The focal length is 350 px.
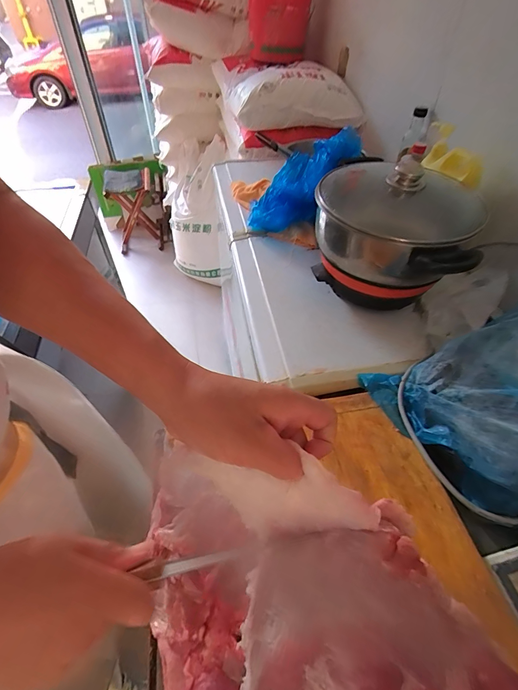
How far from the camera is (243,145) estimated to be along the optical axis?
1.268 metres

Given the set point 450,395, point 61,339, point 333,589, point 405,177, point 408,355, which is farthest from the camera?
point 408,355

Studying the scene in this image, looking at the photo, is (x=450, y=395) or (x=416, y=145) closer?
(x=450, y=395)

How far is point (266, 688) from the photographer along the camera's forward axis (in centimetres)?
25.1

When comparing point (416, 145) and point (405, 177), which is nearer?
point (405, 177)

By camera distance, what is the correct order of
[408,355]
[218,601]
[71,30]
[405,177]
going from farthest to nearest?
[71,30], [408,355], [405,177], [218,601]

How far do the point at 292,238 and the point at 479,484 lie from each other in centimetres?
64.9

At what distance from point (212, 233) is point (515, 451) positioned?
5.750ft

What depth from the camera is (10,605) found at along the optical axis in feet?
0.706

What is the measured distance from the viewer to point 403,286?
0.616 meters

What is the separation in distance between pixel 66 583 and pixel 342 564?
197 mm

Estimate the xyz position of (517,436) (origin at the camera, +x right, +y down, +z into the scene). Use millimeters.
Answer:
(317, 113, 431)

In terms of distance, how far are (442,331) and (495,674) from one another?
532 mm

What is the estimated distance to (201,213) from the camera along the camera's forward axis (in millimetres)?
1944

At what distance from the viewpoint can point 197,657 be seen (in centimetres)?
31.3

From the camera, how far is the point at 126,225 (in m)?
2.429

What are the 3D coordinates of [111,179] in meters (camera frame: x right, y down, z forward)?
(-0.924, -1.037, 2.197)

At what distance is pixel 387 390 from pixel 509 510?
217mm

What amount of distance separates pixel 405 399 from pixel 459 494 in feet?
0.476

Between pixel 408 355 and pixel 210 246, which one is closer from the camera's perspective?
pixel 408 355

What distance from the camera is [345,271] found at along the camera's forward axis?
0.639m

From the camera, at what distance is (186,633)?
32.5cm

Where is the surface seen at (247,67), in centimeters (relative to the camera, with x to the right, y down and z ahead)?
(-4.9, -112.7, 142.6)
